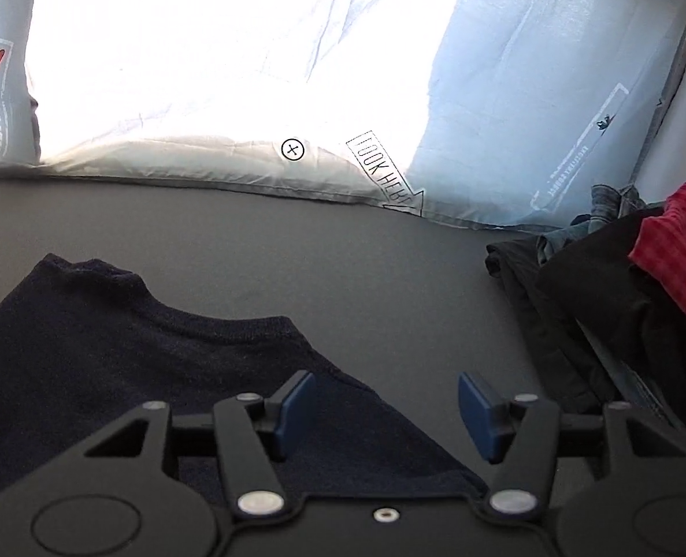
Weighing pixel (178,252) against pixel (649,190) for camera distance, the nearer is pixel (178,252).
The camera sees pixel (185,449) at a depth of 0.091 meters.
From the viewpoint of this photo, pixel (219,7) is 0.381 meters away.
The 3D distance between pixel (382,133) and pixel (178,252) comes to 0.288 meters.
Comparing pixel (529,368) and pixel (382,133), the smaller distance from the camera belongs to pixel (529,368).
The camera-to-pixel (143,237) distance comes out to 0.428 meters.
